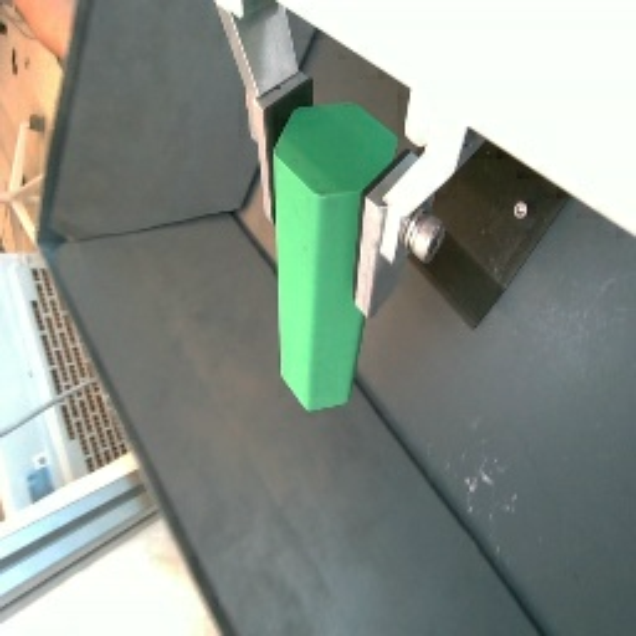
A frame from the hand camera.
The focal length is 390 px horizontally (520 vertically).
is pixel (274,239) behind pixel (383,513) depth-wise
Yes

Camera-to-pixel (478,195) range (m)?
0.329 meters

Depth reading at pixel (53,214) (m)?
0.472 meters

Compare the depth of pixel (515,180) and pixel (433,418). Which is farther?
Pixel (433,418)

Depth of pixel (602,490) from the viewer (m)?
0.304 meters

